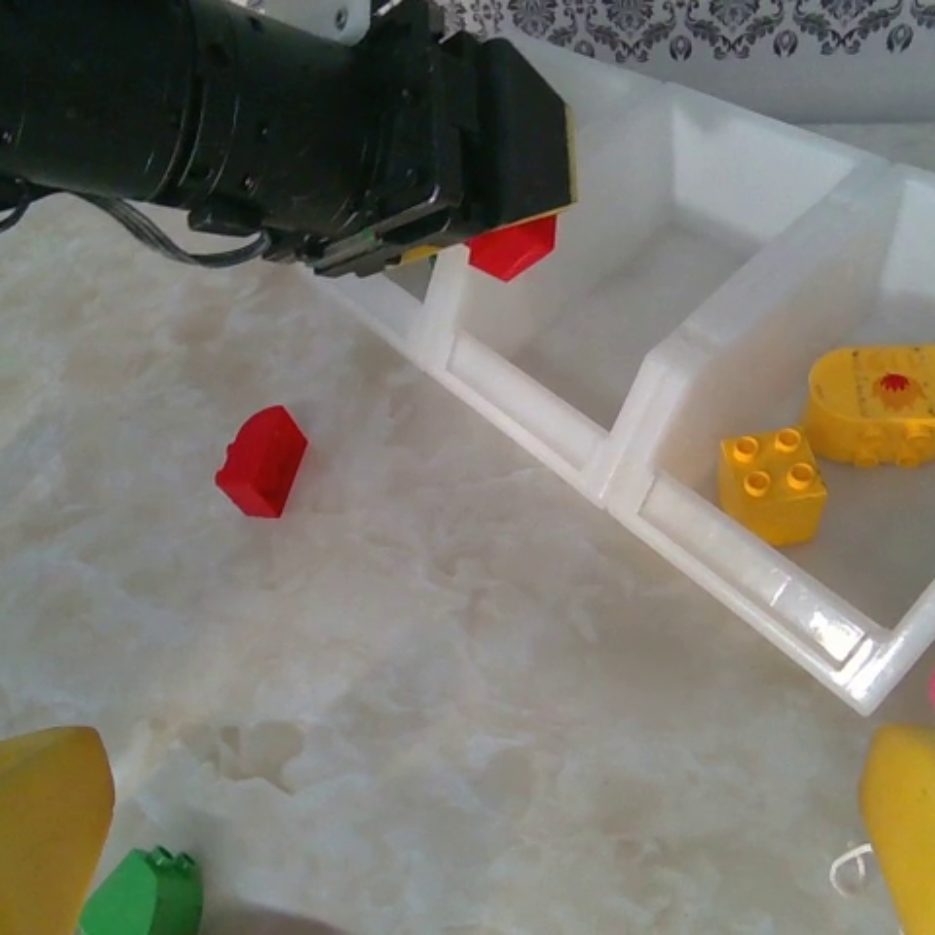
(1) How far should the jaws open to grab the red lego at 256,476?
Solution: Around 3.5 cm across.
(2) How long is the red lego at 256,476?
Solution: I make the red lego at 256,476 about 5.5 cm.
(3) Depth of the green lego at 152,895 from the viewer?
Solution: Close to 26.4 cm.
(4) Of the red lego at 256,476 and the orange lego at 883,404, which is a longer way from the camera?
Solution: The more distant is the red lego.
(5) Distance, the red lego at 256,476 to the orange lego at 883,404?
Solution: They're about 27.4 cm apart.
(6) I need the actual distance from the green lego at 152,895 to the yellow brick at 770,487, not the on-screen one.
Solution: Around 26.5 cm, point to point.
